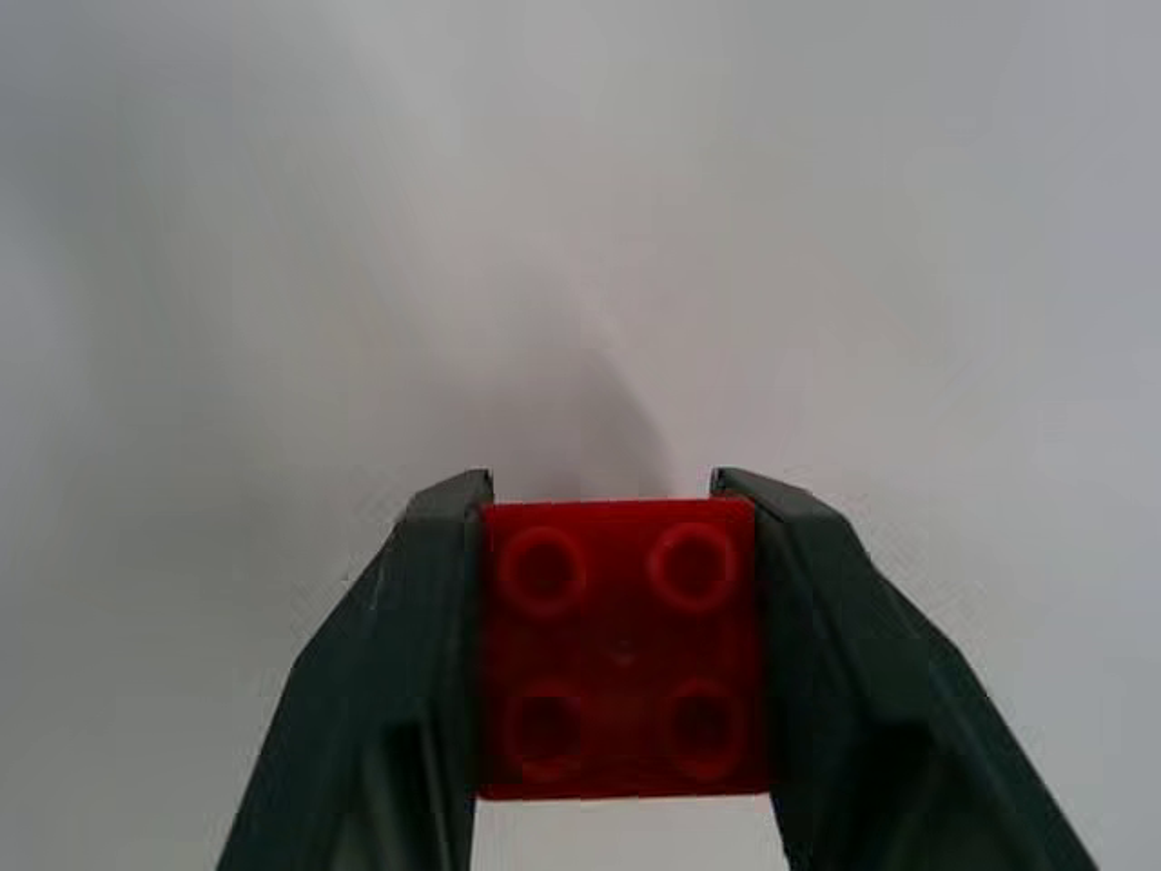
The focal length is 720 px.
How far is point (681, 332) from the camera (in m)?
0.13
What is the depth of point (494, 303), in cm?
12.9
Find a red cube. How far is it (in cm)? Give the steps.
Location: (617, 648)
Endpoints: (618, 502), (625, 797)
Size in pixels = sqrt((625 - 618)**2 + (797 - 502)**2) = 295 px
True size ~ 3.0 cm
Depth = focal length * true size / size in pixels = 720 * 3.0 / 295 = 7.3 cm
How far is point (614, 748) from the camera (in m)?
0.07
